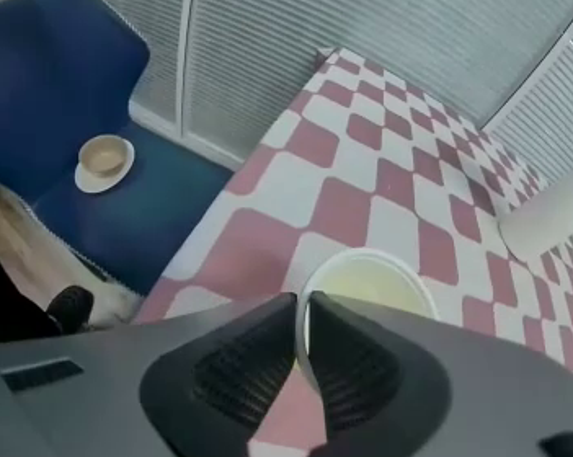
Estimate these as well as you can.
Input: Need depth of the spot at pixel <467, 136> from the camera.
A) 55.5 cm
B) 27.0 cm
C) 13.2 cm
D) 114.0 cm
Output: A) 55.5 cm
Input: If I'm looking through this camera, how far away is the spot at pixel <275, 212>?
A) 24.1 cm
B) 14.9 cm
Output: A) 24.1 cm
Input: How far is the spot at pixel <392, 15> located from the spot at pixel <133, 168>?
A) 48.5 cm
B) 82.3 cm
Output: B) 82.3 cm
Input: Does the camera see the spot at pixel <296, 85> from a shorter distance than the spot at pixel <133, 168>?
A) No
B) Yes
Output: A) No
Input: The spot at pixel <397, 75> — depth?
A) 103.1 cm
B) 37.2 cm
C) 62.0 cm
D) 171.5 cm
Output: C) 62.0 cm
Input: depth of the spot at pixel <276, 359>
A) 24.8 cm
B) 54.1 cm
C) 11.4 cm
Output: C) 11.4 cm
Input: how far away is the spot at pixel <392, 15> from the camera in this shot
A) 49.2 cm
B) 23.7 cm
Output: A) 49.2 cm
